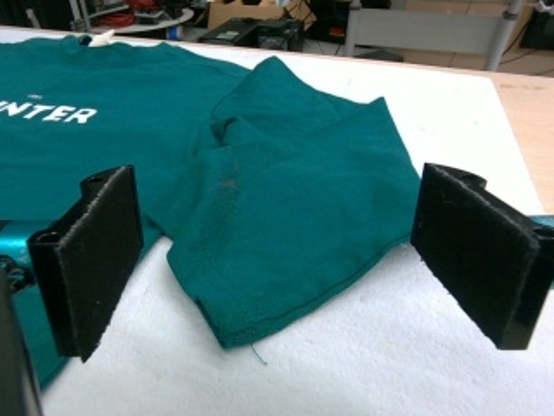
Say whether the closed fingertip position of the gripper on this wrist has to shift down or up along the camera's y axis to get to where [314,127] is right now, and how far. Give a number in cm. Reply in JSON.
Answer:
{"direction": "up", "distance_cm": 6.4}

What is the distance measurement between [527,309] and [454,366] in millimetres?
69

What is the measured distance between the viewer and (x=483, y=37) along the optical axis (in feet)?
4.99

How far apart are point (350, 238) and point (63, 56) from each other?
1.181ft

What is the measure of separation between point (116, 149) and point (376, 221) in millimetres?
166

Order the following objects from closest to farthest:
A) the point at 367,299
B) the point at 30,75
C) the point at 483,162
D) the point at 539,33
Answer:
1. the point at 367,299
2. the point at 483,162
3. the point at 30,75
4. the point at 539,33

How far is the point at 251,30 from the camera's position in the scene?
1.58m

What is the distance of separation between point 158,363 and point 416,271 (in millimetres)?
115

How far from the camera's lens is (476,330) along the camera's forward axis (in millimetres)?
150

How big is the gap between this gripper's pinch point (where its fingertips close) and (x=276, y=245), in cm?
6.5

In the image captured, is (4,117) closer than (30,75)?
Yes

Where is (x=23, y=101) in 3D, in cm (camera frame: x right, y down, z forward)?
(-21.1, -8.9, 29.5)

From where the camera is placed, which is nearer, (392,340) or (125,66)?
(392,340)

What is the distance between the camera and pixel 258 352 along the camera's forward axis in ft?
0.45

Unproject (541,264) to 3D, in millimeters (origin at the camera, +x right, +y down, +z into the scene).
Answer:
(50, 11, 75)

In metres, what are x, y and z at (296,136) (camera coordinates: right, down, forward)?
(0.013, -0.049, 0.261)

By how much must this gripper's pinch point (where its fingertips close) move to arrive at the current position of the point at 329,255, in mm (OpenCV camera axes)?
(24, 15, 59)

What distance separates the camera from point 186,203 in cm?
19.1

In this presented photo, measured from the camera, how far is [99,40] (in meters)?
0.39

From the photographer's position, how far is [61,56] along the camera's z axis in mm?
369

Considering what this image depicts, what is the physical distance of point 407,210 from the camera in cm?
18.7

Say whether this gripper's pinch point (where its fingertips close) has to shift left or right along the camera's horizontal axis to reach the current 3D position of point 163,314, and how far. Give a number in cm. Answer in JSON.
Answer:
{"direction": "left", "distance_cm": 4.5}

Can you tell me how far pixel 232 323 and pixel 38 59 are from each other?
37.7cm

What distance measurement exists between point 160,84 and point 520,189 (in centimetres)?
28.5

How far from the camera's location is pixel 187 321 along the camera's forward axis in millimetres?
146

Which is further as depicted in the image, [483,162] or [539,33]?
[539,33]

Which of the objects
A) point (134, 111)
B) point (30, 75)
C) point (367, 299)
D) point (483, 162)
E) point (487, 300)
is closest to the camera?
point (487, 300)
